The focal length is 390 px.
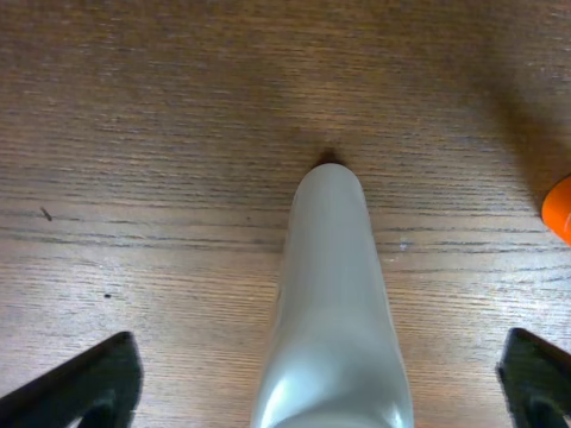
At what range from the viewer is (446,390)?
195 mm

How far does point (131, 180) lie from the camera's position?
0.529ft

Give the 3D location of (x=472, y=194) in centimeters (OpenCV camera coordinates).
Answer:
(7.6, -0.8, 14.9)

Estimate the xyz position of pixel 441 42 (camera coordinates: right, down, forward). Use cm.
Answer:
(5.4, -5.9, 12.7)

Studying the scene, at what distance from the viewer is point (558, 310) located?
16.8cm

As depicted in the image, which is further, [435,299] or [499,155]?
[435,299]

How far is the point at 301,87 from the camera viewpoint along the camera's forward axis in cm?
13.9

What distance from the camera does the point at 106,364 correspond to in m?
0.09

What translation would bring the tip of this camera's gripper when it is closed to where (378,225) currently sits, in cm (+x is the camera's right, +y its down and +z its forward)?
(3.0, -2.9, 6.3)

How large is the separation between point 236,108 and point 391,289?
0.10 meters

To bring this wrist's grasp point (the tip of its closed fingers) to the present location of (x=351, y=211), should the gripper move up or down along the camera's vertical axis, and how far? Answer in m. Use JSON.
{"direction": "up", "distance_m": 0.035}

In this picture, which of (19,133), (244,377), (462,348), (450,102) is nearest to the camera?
(450,102)

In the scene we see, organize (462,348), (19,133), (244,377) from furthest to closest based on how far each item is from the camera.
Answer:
(244,377), (462,348), (19,133)

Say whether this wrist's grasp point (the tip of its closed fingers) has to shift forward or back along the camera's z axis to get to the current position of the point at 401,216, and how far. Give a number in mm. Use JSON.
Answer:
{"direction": "forward", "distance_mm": 61}

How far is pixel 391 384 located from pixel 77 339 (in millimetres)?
183

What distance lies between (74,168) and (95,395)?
0.11 metres

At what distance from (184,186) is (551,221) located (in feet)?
0.48

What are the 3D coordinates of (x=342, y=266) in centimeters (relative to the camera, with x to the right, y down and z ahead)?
(1.3, 1.2, 8.8)

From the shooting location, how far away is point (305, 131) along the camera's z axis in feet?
0.48

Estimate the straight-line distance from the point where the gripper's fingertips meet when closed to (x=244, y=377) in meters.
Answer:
0.12

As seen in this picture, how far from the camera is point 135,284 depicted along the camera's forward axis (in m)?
0.18

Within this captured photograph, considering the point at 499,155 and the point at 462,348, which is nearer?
the point at 499,155

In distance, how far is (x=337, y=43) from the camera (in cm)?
13.2

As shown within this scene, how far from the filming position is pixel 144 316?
0.19 m

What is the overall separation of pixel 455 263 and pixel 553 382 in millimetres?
96

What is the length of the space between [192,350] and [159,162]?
0.10 metres

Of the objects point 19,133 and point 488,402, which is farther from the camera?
point 488,402
